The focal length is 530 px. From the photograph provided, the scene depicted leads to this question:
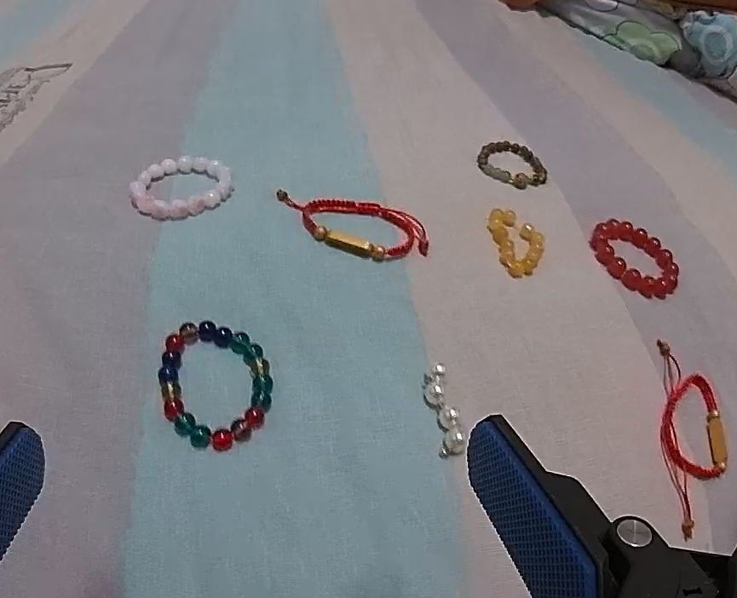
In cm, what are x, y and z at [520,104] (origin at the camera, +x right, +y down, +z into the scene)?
(16.9, -20.2, 51.8)

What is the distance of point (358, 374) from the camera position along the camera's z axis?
261 millimetres

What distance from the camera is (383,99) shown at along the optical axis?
0.482m

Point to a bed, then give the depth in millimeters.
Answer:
[309,560], 196 millimeters

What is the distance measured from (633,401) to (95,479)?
283 mm

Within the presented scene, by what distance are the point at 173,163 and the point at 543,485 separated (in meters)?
0.341

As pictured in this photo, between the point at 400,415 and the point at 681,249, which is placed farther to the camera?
the point at 681,249

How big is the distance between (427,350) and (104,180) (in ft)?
0.844

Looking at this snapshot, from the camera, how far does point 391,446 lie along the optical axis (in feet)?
0.779

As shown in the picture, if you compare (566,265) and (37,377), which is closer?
(37,377)

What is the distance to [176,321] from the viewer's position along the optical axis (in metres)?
0.264

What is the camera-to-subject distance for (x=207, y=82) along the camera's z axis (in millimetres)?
476

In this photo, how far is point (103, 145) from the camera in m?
0.374

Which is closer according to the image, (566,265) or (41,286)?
(41,286)

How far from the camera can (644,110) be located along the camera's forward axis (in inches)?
23.23

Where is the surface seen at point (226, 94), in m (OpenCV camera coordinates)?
(-0.129, -0.194, 0.456)

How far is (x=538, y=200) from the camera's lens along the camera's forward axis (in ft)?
1.264

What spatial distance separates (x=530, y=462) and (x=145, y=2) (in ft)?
2.844
